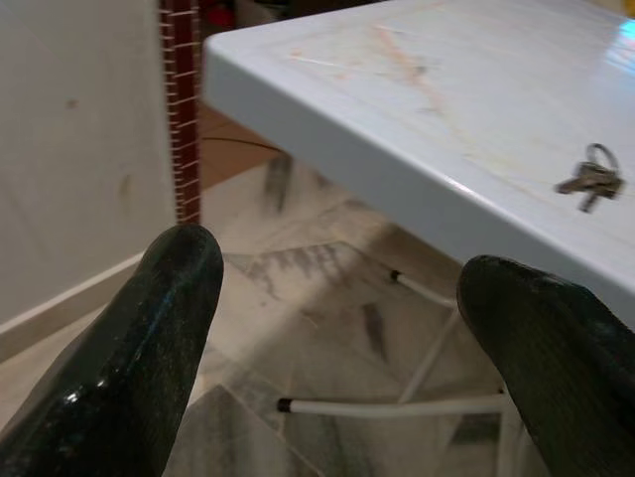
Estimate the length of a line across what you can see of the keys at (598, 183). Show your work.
True size ≈ 2.9 cm
Edges: (576, 166), (615, 197)
Size in the image = √((615 - 576)² + (197 - 166)²) = 50 px
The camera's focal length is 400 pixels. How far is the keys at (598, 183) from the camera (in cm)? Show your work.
Distance from the camera = focal length × true size / size in the image = 400 × 2.9 / 50 = 23.2 cm
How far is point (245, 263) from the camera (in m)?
1.02
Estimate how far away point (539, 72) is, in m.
0.39
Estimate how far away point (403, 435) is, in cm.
82.4
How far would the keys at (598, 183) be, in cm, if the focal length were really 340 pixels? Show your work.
Distance from the camera = focal length × true size / size in the image = 340 × 2.9 / 50 = 19.7 cm
